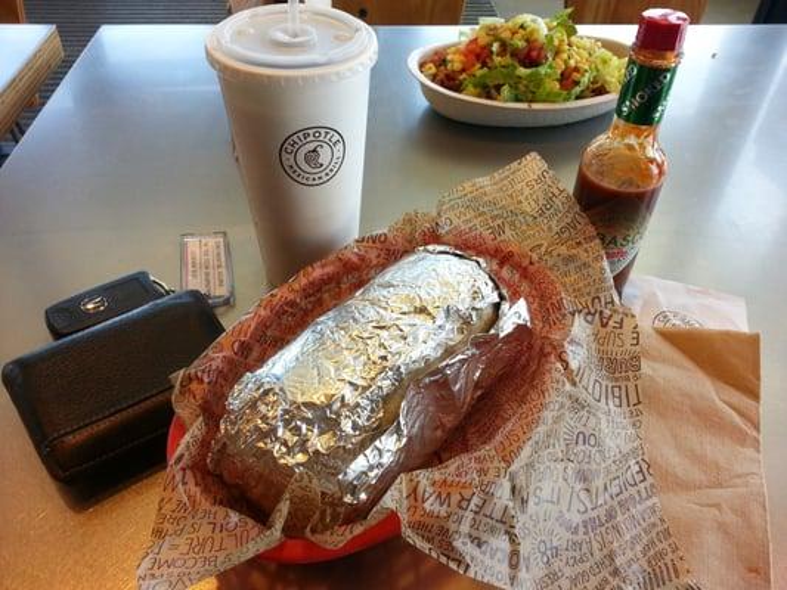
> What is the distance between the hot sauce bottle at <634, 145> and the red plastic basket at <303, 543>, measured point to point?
28.9cm
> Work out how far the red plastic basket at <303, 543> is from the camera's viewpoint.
44.8cm
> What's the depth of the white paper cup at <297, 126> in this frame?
52.4cm
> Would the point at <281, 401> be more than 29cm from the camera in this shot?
Yes
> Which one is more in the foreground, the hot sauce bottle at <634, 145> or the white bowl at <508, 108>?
The hot sauce bottle
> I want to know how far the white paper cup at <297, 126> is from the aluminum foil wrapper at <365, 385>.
15.0cm
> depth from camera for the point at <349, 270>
56.2cm
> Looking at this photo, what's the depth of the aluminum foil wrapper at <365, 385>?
47.1cm
